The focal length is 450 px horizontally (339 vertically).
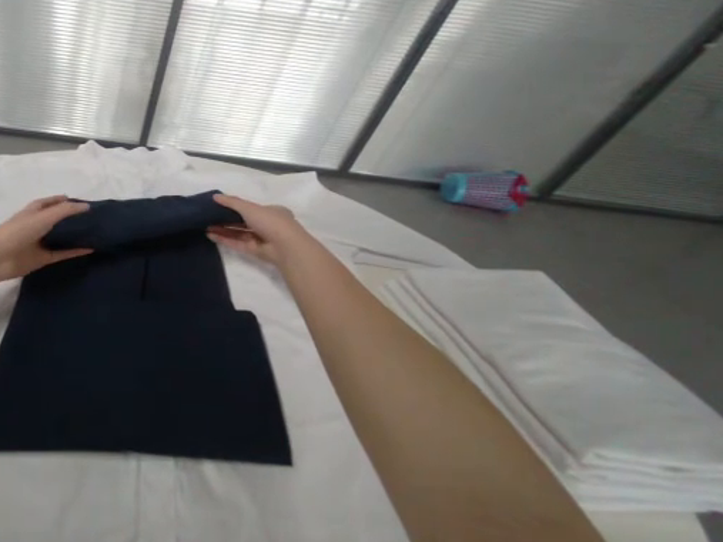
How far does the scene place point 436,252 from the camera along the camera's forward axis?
0.739m

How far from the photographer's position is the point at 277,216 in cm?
46.5

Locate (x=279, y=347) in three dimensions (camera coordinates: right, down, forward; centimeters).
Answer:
(-6.9, 9.2, 45.6)

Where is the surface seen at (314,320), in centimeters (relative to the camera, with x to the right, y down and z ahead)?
(-3.4, 5.1, 39.7)

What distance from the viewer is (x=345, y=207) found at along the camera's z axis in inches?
29.66

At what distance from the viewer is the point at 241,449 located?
1.217 ft

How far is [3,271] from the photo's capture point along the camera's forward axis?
0.313 m

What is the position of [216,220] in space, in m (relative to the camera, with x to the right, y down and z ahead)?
(-0.142, -0.063, 0.504)

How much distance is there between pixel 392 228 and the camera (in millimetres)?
754

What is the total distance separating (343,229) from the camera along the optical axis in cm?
69.0

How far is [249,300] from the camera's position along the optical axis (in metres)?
0.491

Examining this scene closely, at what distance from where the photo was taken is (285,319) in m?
0.487
